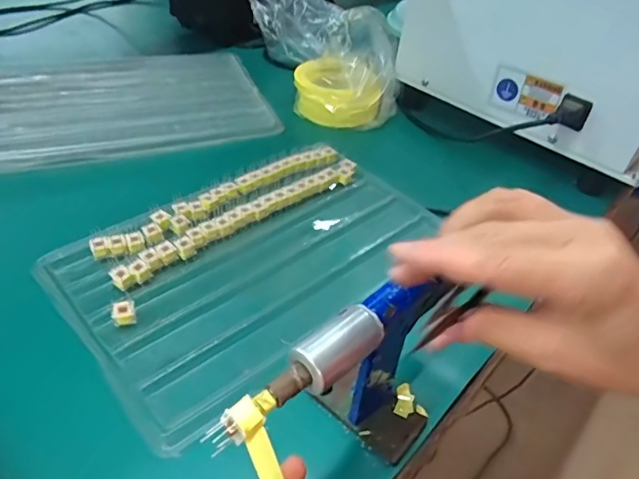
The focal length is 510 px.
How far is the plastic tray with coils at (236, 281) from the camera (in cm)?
45.4
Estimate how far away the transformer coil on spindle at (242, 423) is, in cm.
20.9
